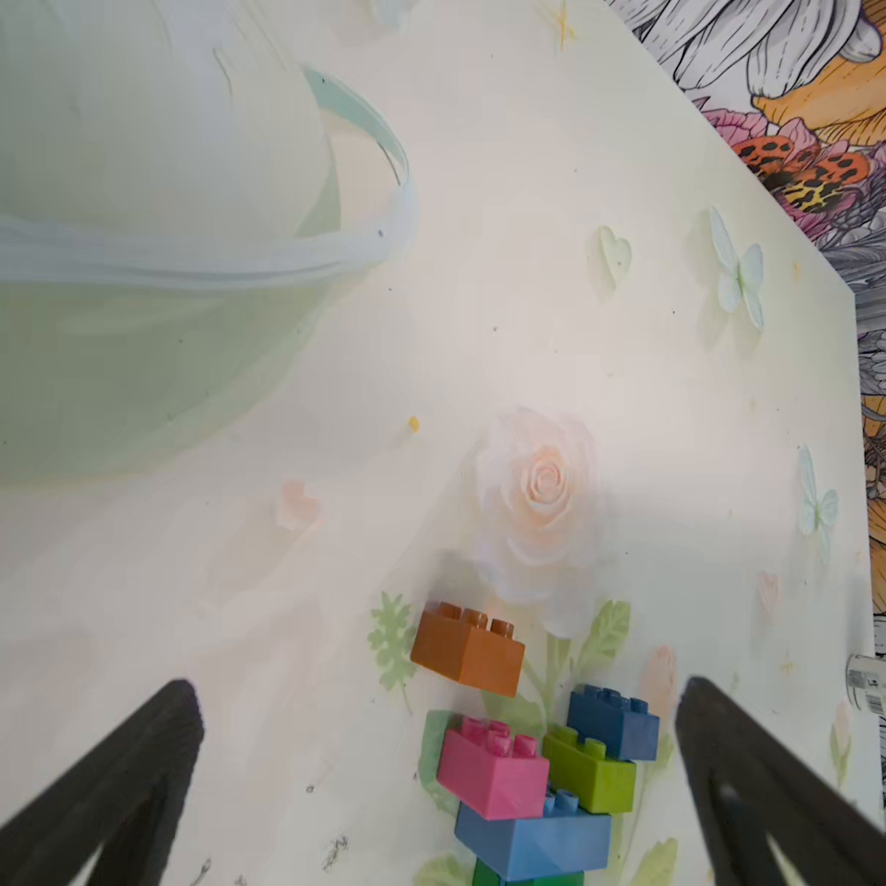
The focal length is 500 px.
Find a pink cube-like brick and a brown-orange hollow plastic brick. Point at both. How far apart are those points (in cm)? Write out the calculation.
Pink cube-like brick: pixel (490, 764), depth: about 19.1 cm
Brown-orange hollow plastic brick: pixel (466, 647), depth: about 18.7 cm
Difference across the image: about 4.5 cm
Depth difference = 19.1 - 18.7 = 0.4 cm
Distance = sqrt(difference across the image^2 + depth difference^2) = sqrt(4.5^2 + 0.4^2) = 4.5 cm
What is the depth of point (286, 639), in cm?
17.6
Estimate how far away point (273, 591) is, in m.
0.175
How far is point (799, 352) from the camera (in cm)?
51.9
